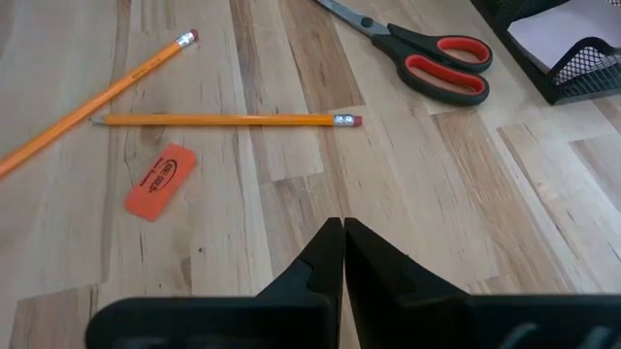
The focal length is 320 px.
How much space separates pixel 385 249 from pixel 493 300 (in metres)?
0.044

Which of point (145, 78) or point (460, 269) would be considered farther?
point (145, 78)

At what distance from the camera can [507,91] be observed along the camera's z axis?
245 mm

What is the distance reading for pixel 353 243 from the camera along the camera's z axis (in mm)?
84

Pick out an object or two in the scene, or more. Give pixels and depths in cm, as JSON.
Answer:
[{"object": "red eraser", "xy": [158, 180], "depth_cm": 19.3}, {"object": "orange-handled scissors", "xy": [427, 53], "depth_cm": 25.4}]

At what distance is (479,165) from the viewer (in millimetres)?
212

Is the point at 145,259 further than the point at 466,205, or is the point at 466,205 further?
the point at 466,205

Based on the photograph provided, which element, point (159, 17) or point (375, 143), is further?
point (159, 17)

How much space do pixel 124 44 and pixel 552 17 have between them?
36.0 cm

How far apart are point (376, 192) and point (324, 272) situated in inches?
5.44

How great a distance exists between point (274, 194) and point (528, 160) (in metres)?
0.175

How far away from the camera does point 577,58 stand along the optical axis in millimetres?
215

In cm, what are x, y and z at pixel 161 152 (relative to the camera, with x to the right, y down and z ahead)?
(-10.2, -1.5, 20.7)

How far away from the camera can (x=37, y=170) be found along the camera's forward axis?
0.197 m

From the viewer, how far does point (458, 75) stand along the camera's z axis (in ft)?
0.785

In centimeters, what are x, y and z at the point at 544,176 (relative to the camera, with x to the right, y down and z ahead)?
(15.3, 0.1, 20.9)

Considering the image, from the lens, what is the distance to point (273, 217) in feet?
0.620

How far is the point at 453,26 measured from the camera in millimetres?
281
